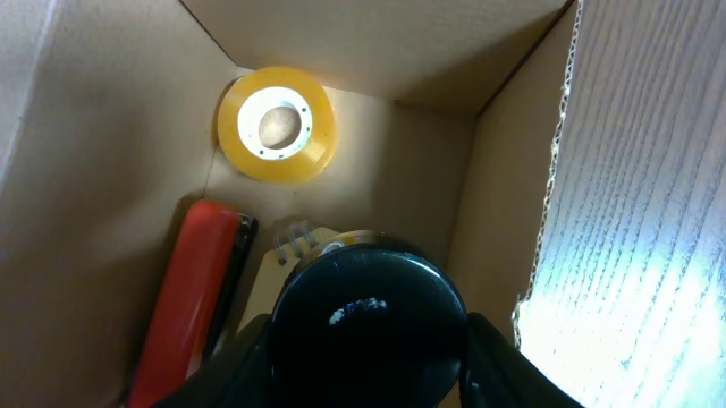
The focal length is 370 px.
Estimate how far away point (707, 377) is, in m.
0.174
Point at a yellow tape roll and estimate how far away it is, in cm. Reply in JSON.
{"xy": [278, 86], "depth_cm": 18.6}
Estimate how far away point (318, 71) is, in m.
0.181
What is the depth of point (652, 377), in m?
0.175
